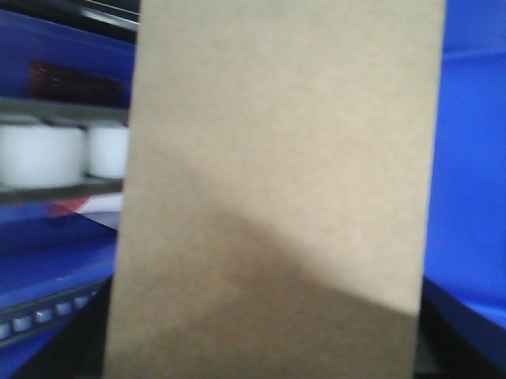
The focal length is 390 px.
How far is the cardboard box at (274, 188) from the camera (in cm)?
7.6
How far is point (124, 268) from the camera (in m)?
0.078
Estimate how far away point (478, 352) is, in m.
0.066
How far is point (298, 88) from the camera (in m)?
0.076
